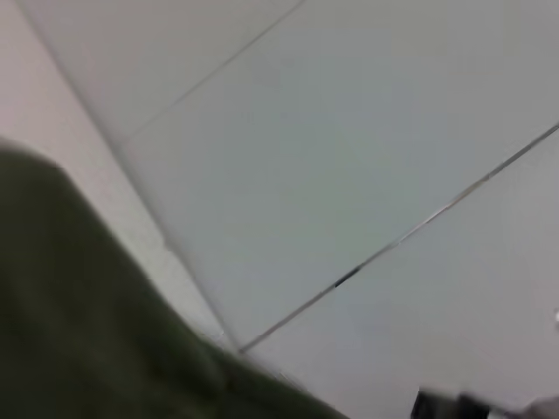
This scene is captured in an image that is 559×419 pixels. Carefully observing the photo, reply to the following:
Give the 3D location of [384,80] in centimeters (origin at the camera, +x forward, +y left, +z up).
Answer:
(76.4, -15.9, 18.9)

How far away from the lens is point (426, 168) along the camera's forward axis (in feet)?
2.370

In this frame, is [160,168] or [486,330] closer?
[486,330]

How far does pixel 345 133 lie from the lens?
0.761 m

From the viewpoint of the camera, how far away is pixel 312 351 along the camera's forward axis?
2.314ft

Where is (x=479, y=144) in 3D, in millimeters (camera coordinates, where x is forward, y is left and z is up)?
(712, -272, 91)

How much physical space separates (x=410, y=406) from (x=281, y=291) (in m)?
0.216

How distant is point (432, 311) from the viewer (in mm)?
679

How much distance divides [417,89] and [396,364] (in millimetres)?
375

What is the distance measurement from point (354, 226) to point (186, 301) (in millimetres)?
246

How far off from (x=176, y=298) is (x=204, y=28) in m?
0.444

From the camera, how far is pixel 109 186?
71.1 cm

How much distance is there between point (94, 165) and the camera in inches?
28.14

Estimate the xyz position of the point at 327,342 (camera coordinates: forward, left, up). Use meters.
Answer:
(0.704, -0.070, -0.172)

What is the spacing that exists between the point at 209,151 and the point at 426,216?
33.1 cm

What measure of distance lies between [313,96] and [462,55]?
0.213 meters

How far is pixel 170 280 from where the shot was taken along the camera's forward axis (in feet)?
2.203

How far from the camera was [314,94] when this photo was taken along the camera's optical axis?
785 millimetres

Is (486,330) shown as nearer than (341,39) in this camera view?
Yes

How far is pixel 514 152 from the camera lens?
2.285 feet
